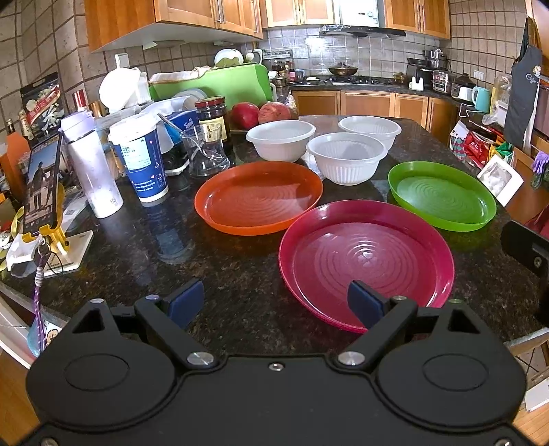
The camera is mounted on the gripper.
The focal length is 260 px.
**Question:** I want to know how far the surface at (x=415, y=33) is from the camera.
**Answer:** Estimated at 83.7 inches.

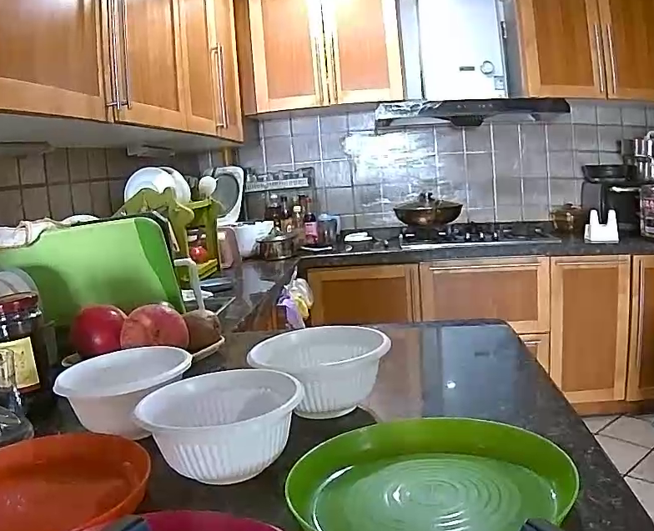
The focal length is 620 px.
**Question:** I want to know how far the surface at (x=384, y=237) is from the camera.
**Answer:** Estimated at 120.8 inches.

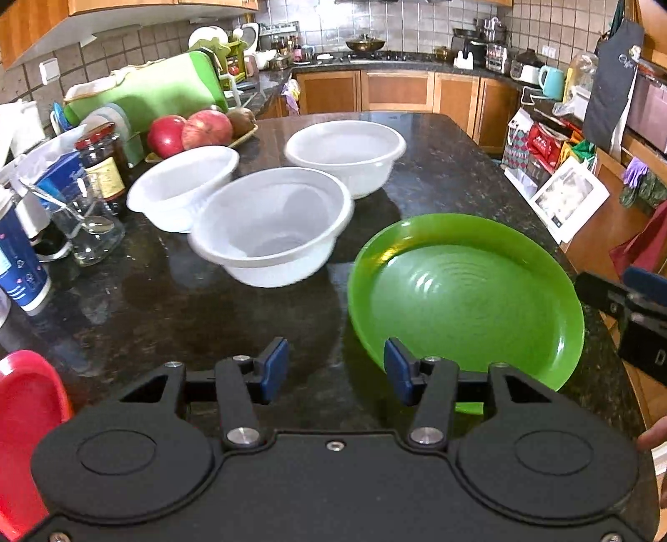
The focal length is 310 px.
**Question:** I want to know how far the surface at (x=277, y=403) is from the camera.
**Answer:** Estimated at 7.1 inches.

